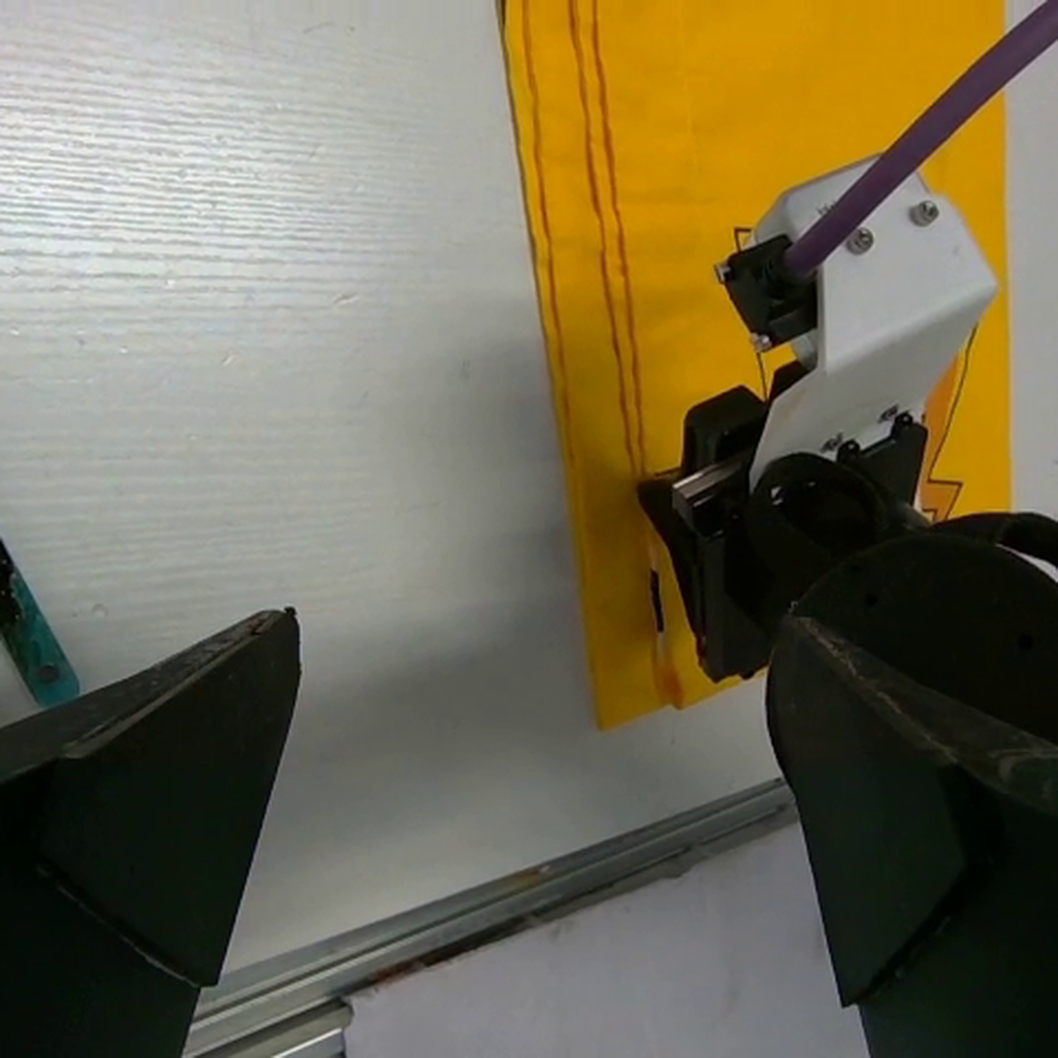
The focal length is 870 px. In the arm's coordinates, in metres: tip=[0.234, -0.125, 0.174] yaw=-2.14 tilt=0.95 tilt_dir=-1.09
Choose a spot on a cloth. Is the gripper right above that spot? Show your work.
Cloth: at (757, 133)
Going straight down, the gripper lands at: (266, 547)
Offset right in the image ~ 0.206 m
Offset up in the image ~ 0.168 m
Image right, in the arm's axes = (cos(yaw), sin(yaw)) = (cos(-2.14), sin(-2.14)) = (-0.539, -0.842)
Image up, in the arm's axes = (-sin(yaw), cos(yaw)) = (0.842, -0.539)
Move = offset right * image right + offset up * image up = 0.206 * (-0.539, -0.842) + 0.168 * (0.842, -0.539) = (0.030, -0.264) m
Target = tip + move = (0.234, -0.125) + (0.030, -0.264) = (0.264, -0.389) m
Length of the move = sqrt(0.030**2 + (-0.264)**2) = 0.266 m
Lined up (within 0.02 m)? 0.266 >= 0.02, so no
